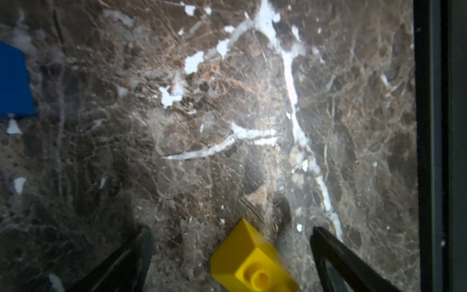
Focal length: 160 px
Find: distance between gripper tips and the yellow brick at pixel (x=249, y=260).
2.0 cm

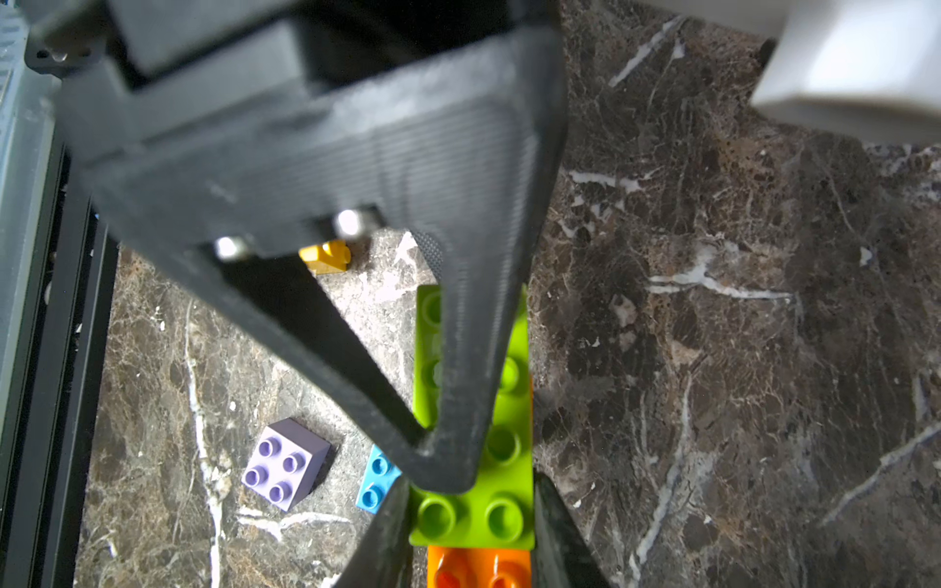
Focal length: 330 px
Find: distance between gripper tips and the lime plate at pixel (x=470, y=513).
1.3 cm

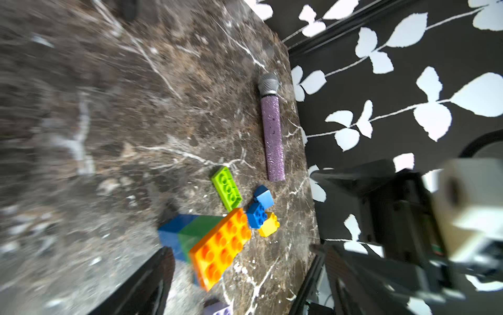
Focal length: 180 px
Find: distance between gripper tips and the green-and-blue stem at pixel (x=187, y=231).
9.6 cm

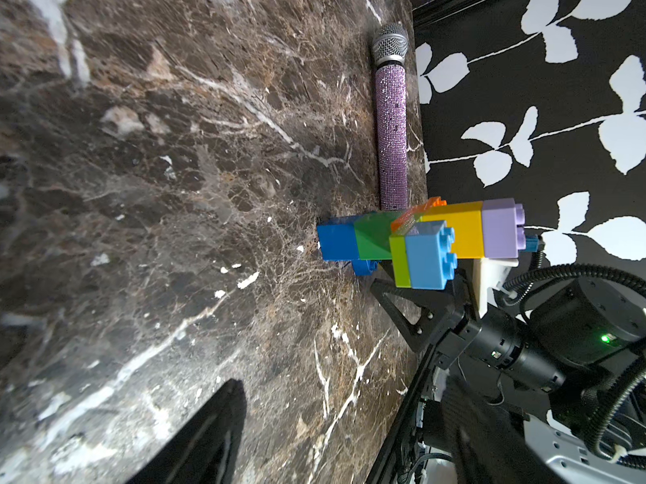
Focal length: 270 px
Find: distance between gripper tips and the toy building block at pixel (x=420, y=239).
9.5 cm

